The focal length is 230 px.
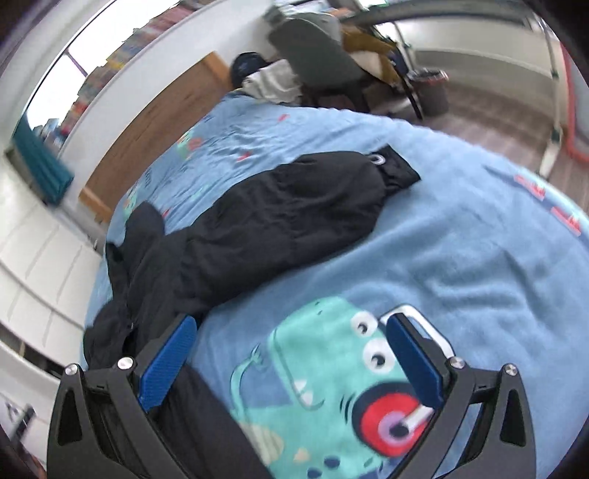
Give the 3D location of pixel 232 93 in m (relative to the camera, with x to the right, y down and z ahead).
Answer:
(-0.402, -1.065, 1.258)

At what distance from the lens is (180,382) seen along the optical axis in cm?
20.1

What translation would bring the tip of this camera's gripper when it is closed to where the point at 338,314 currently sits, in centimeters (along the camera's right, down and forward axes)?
(4.4, 2.6, 7.6)

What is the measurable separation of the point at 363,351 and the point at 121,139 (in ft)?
6.398

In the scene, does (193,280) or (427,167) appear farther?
(193,280)

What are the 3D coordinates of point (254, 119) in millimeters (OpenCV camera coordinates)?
(-168, -586, 909)

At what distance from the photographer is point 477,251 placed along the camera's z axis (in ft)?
0.515

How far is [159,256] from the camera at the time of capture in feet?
1.289

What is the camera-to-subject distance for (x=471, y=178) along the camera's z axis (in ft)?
0.644

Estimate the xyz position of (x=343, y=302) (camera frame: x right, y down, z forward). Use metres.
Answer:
(0.051, 0.053, 0.210)

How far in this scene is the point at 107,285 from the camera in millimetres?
800

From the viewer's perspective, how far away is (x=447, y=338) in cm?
14.1

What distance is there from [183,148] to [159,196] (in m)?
0.375

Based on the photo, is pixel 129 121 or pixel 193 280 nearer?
pixel 193 280

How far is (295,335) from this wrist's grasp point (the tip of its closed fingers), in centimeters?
10.0

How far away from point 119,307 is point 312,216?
20.35 inches

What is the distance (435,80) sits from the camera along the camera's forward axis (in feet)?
2.701

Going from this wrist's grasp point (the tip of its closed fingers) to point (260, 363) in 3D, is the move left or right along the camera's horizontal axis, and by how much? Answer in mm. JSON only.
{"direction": "left", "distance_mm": 33}

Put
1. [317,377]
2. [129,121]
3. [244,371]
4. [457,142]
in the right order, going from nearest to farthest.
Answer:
[317,377]
[244,371]
[457,142]
[129,121]

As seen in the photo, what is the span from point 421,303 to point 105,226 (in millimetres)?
2347

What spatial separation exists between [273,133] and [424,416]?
700mm

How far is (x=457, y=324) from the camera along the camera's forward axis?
0.463 ft

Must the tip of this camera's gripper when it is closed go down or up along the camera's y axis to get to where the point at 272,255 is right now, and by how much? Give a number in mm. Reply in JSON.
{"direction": "up", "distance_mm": 27}

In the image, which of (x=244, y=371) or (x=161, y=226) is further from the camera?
(x=161, y=226)

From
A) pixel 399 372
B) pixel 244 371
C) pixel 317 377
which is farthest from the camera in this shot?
pixel 244 371

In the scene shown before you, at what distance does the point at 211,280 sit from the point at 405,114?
1.583m

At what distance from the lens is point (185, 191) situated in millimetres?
756
